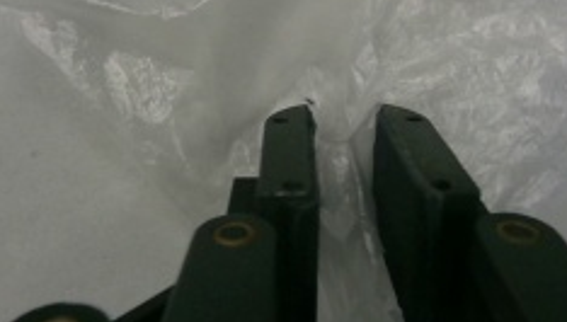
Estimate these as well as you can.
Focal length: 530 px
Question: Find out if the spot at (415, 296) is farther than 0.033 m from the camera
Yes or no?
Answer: yes

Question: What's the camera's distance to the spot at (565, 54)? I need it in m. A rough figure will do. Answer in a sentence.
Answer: Relative to the camera, the spot at (565, 54) sits at a depth of 0.12 m.

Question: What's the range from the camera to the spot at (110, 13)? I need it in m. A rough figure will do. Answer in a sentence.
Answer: The estimated depth of the spot at (110, 13) from the camera is 0.11 m.

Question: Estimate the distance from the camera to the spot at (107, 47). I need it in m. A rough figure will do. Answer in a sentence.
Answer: The camera is separated from the spot at (107, 47) by 0.11 m.

